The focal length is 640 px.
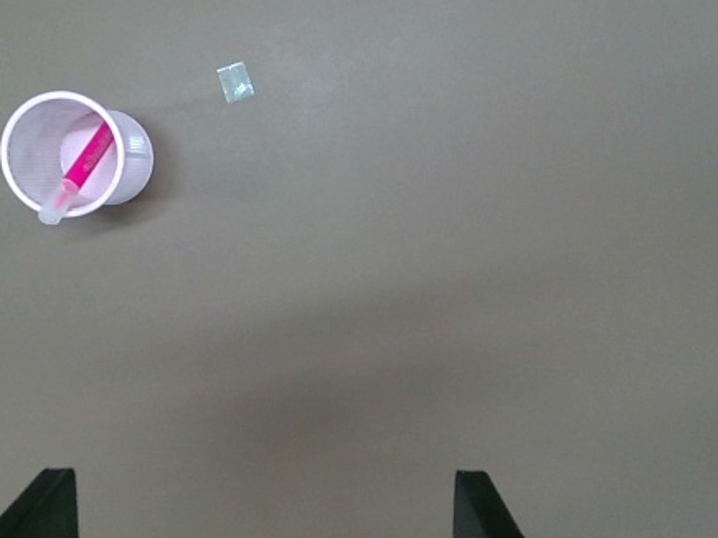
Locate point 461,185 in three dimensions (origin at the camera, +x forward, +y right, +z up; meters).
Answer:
(0.556, 0.087, 0.072)

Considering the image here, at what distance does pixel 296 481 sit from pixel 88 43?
42.6 cm

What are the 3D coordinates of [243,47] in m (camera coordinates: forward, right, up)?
(0.525, -0.098, 0.187)

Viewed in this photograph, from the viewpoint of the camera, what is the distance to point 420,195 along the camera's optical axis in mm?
555

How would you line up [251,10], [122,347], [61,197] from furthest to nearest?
1. [122,347]
2. [251,10]
3. [61,197]

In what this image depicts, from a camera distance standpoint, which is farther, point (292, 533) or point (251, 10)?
point (292, 533)

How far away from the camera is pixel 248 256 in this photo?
0.55 metres

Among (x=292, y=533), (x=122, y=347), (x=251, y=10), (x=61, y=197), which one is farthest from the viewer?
(x=292, y=533)

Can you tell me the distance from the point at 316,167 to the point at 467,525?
43.2cm

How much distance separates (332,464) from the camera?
0.59 m

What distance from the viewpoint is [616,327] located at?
1.919 feet

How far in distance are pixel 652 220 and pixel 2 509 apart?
0.64 meters

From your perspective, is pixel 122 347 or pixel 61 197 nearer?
pixel 61 197

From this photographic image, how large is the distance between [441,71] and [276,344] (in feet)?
0.90

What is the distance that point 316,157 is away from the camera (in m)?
0.54

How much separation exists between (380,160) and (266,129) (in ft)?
0.33

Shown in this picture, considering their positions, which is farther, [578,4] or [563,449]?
[563,449]

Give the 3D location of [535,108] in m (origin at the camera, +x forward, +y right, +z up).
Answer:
(0.550, 0.149, 0.137)

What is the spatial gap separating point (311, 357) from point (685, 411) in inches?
13.41

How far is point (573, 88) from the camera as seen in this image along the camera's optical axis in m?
0.55

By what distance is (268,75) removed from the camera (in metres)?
0.53

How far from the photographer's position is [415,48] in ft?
1.76

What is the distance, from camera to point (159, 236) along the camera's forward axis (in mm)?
546
